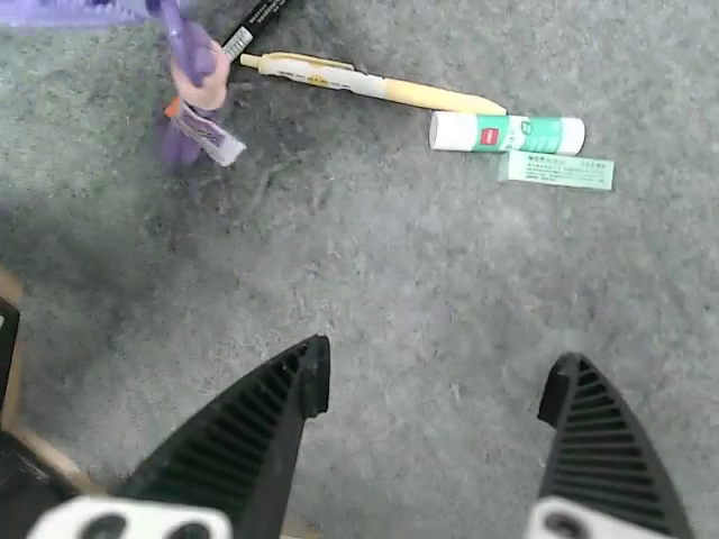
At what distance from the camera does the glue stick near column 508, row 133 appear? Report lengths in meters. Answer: 0.268 m
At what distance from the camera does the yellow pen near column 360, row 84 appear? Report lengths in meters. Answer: 0.273 m
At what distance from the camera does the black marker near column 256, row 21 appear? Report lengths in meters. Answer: 0.265 m
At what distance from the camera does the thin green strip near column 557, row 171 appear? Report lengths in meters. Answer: 0.275 m
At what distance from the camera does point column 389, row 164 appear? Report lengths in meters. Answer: 0.278 m
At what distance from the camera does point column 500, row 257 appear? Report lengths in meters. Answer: 0.284 m
